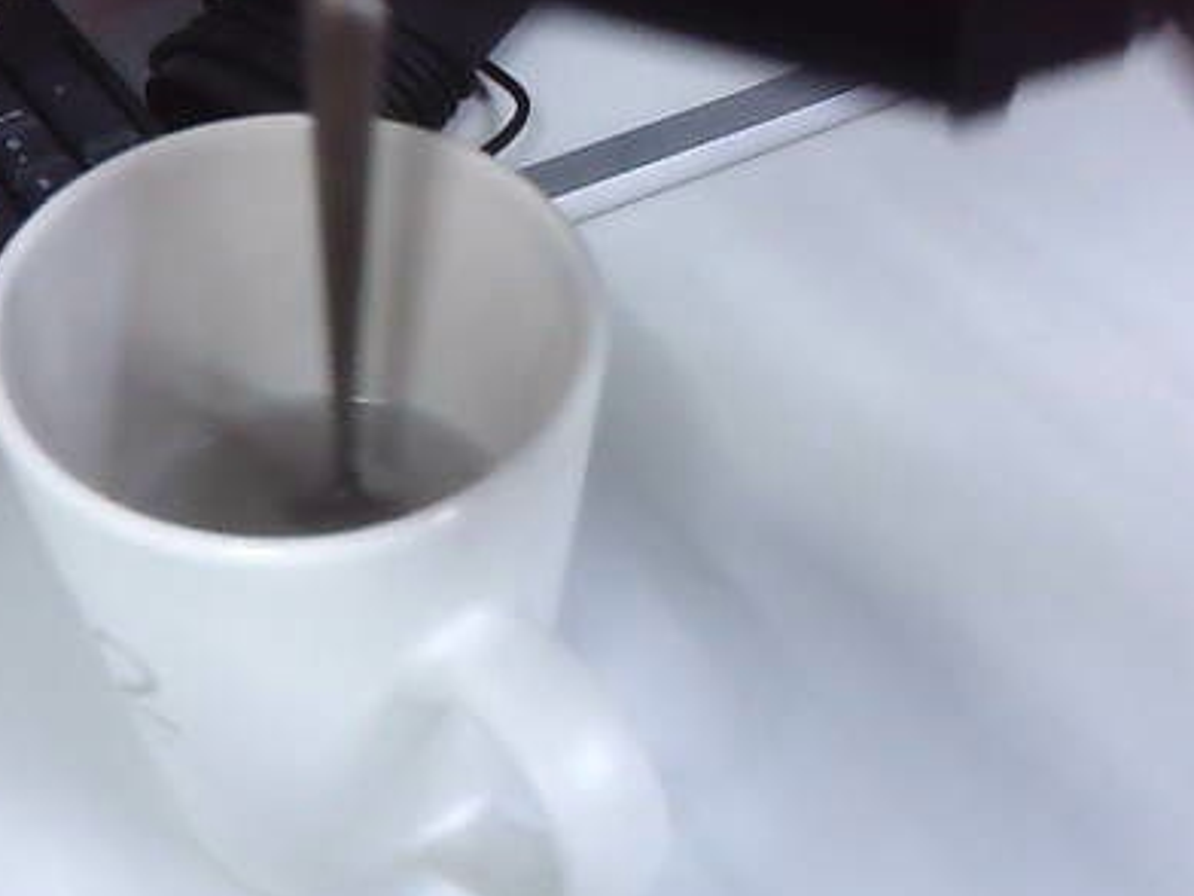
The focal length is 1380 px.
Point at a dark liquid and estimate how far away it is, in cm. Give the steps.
Location: (251, 473)
Opposite edges: (146, 485), (479, 448)
Span in pixels = sqrt((479 - 146)^2 + (485 - 448)^2) = 335 px
True span: about 5.4 cm
Distance = focal length * true span / span in pixels = 1380 * 5.4 / 335 = 22.2 cm
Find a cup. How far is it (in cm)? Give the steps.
Location: (363, 711)
Opposite edges: (60, 569), (576, 504)
Span in pixels = sqrt((576 - 60)^2 + (569 - 504)^2) = 520 px
True span: about 7.0 cm
Distance = focal length * true span / span in pixels = 1380 * 7.0 / 520 = 18.6 cm
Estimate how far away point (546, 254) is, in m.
0.196
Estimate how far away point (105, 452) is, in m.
0.210
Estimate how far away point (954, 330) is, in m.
0.364
